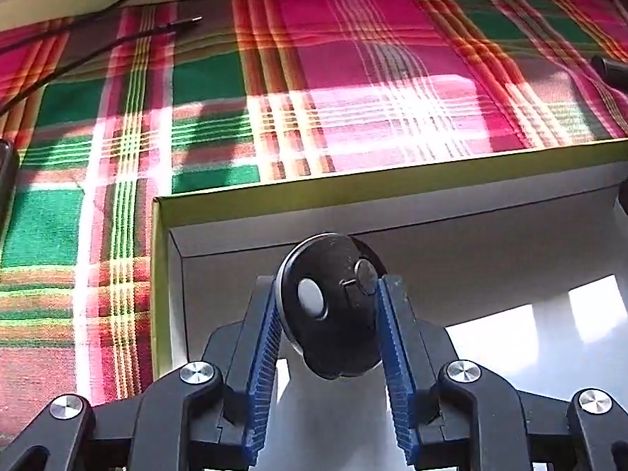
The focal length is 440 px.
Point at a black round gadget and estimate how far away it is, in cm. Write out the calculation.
Position in the image: (326, 282)
Opposite edges: (323, 377), (332, 233)
Apparent span = √((332 - 323)² + (377 - 233)²) = 144 px
Actual span ≈ 4.1 cm
Depth = focal length · actual span / apparent span = 440 · 4.1 / 144 = 12.5 cm
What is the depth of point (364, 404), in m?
0.12
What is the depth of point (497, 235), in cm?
16.2
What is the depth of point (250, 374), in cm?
7.6
